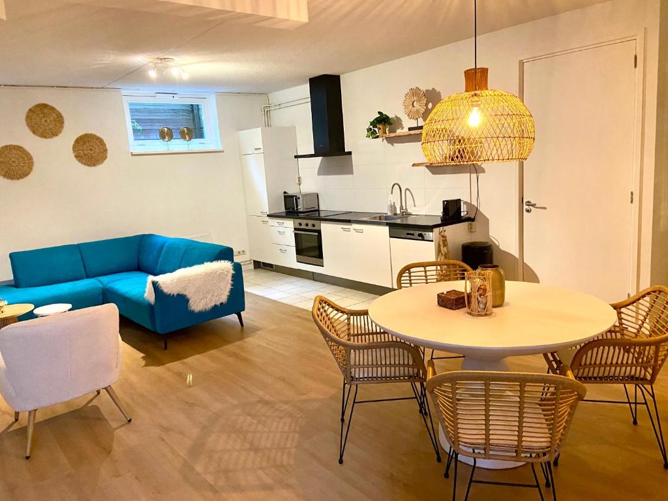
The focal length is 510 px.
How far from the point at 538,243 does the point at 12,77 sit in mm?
5381

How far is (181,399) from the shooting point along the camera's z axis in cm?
346

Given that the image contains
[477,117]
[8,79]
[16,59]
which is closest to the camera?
[477,117]

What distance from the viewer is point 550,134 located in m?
4.33

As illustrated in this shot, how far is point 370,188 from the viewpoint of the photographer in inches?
241

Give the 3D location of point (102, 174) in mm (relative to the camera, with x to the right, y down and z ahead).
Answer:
(-2822, -925, 6164)

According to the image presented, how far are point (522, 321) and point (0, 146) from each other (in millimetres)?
5606

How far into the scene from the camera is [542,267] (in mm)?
4598

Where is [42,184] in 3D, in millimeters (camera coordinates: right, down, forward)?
(-3298, -742, 5734)

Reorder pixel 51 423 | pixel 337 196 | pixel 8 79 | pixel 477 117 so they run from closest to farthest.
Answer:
pixel 477 117 < pixel 51 423 < pixel 8 79 < pixel 337 196

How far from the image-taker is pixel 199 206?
704 cm

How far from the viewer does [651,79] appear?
368 cm

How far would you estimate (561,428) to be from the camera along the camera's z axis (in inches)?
72.5

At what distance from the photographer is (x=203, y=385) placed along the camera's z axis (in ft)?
12.0

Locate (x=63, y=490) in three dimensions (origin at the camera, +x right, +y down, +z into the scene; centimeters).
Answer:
(-134, 119, 251)

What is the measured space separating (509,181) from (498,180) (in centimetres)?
12

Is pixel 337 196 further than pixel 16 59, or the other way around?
pixel 337 196

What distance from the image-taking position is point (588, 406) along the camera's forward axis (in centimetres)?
296

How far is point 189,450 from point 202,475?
11.1 inches

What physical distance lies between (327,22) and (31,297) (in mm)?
3682

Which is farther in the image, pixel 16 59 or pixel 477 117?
pixel 16 59

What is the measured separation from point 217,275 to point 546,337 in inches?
121

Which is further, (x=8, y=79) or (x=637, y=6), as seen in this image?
(x=8, y=79)
